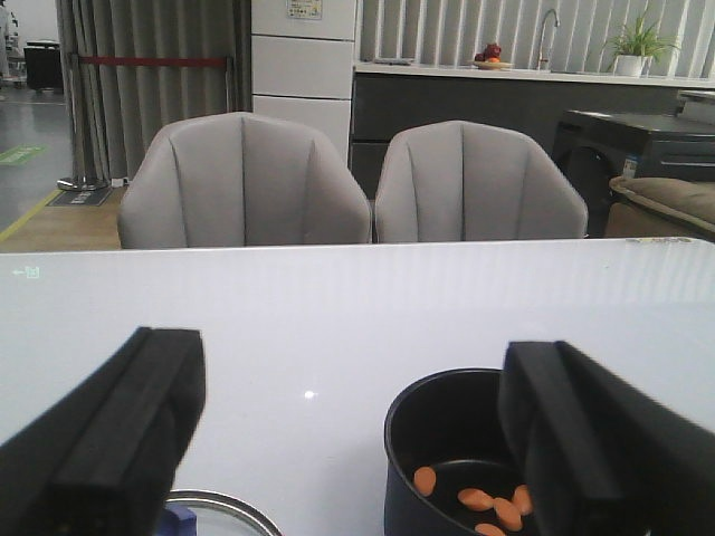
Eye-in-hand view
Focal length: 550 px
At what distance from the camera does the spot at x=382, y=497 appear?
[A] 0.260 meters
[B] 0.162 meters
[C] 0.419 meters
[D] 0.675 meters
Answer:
C
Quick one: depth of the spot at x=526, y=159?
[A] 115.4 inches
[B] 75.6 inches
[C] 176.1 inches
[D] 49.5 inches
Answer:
D
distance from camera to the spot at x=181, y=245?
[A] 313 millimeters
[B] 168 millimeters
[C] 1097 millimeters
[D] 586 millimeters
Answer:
C
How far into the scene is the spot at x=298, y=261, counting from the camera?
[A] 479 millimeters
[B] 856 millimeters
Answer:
B
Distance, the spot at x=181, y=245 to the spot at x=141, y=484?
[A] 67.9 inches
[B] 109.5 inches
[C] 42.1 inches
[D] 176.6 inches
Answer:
C
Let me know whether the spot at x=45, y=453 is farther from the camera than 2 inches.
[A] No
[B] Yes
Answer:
B
